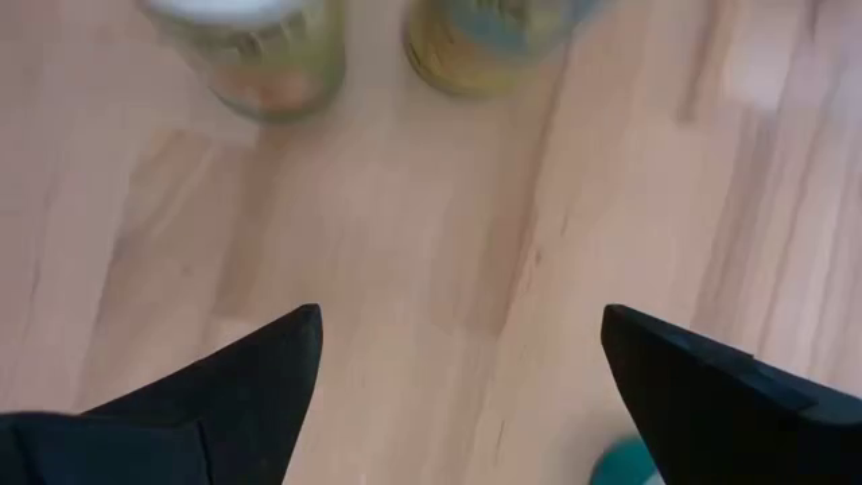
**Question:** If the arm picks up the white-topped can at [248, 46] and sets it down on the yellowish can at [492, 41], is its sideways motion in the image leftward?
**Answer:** no

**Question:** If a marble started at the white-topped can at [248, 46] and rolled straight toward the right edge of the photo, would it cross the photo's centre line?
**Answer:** yes

